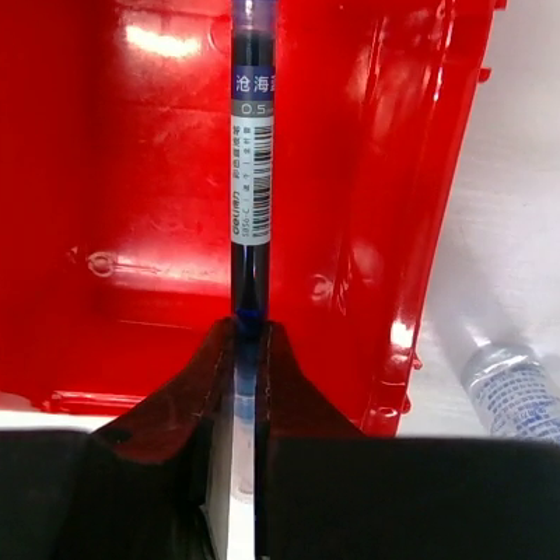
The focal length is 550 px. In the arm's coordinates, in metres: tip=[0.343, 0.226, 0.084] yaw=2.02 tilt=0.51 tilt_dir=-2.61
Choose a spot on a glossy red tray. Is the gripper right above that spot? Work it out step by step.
Glossy red tray: at (21, 143)
Where the gripper would land: (265, 254)
Offset right in the picture ≈ -0.061 m
Offset up in the picture ≈ 0.049 m
Picture right, in the arm's axes = (cos(yaw), sin(yaw)) = (cos(2.02), sin(2.02)) = (-0.434, 0.901)
Picture up, in the arm's axes = (-sin(yaw), cos(yaw)) = (-0.901, -0.434)
Move = offset right × picture right + offset up × picture up = -0.061 × (-0.434, 0.901) + 0.049 × (-0.901, -0.434) = (-0.018, -0.076) m
Target = tip + move = (0.343, 0.226) + (-0.018, -0.076) = (0.325, 0.150) m
Distance to move = √((-0.018)² + (-0.076)²) = 0.078 m
Lined up (within 0.02 m)? 0.078 ≥ 0.02, so no
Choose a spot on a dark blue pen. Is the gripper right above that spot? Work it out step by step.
Dark blue pen: at (251, 143)
Where the gripper would land: (265, 254)
Offset right in the picture ≈ 0.002 m
Offset up in the picture ≈ 0.052 m
Picture right, in the arm's axes = (cos(yaw), sin(yaw)) = (cos(2.02), sin(2.02)) = (-0.434, 0.901)
Picture up, in the arm's axes = (-sin(yaw), cos(yaw)) = (-0.901, -0.434)
Move = offset right × picture right + offset up × picture up = 0.002 × (-0.434, 0.901) + 0.052 × (-0.901, -0.434) = (-0.048, -0.021) m
Target = tip + move = (0.343, 0.226) + (-0.048, -0.021) = (0.295, 0.205) m
Distance to move = √((-0.048)² + (-0.021)²) = 0.052 m
Lined up (within 0.02 m)? 0.052 ≥ 0.02, so no
